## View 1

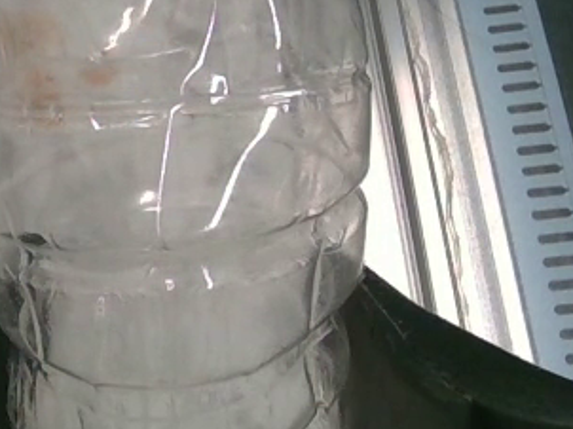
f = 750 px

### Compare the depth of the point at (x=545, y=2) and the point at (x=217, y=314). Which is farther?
For the point at (x=545, y=2) versus the point at (x=217, y=314), the deeper object is the point at (x=545, y=2).

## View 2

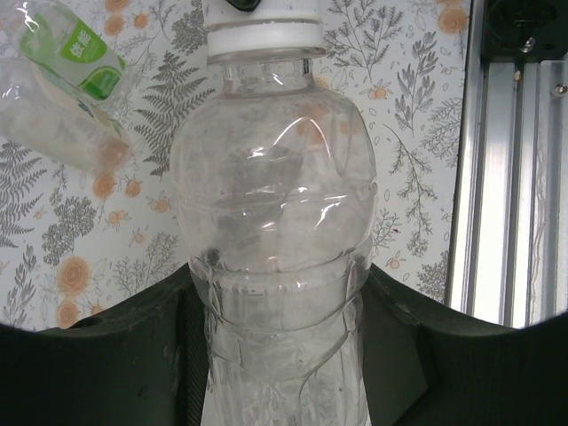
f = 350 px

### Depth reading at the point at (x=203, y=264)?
The camera sees the point at (x=203, y=264) at a depth of 9.9 cm.

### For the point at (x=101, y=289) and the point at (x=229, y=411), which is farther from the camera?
Of the point at (x=101, y=289) and the point at (x=229, y=411), the one with the larger depth is the point at (x=101, y=289).

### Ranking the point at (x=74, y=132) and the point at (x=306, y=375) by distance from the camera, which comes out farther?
Ranking the point at (x=74, y=132) and the point at (x=306, y=375) by depth, the farther comes out as the point at (x=74, y=132).

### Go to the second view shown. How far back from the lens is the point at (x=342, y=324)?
The distance from the camera to the point at (x=342, y=324) is 9.9 cm.

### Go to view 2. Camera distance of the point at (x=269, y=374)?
The depth of the point at (x=269, y=374) is 9.5 cm.

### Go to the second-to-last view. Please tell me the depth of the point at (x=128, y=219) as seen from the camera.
In camera coordinates, the point at (x=128, y=219) has a depth of 8.7 cm.

